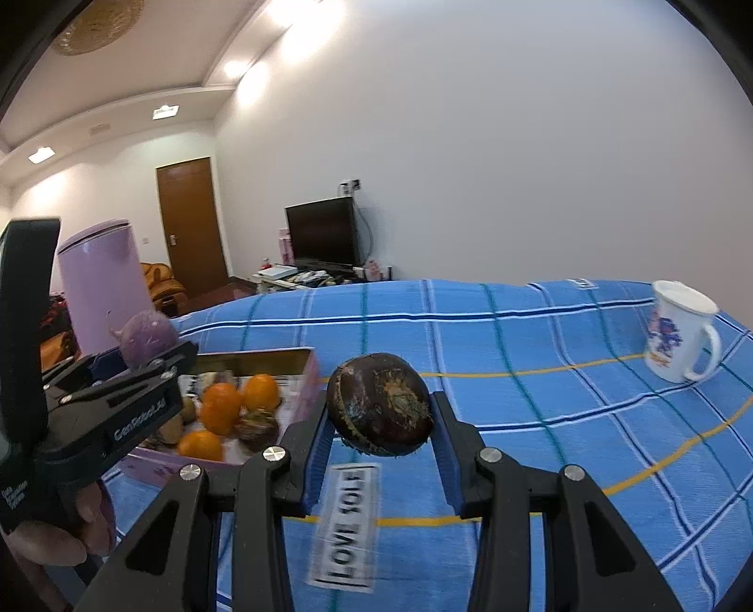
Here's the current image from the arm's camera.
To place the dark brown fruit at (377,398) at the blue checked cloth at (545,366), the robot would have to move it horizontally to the right in the image.
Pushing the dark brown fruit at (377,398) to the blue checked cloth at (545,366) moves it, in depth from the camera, farther
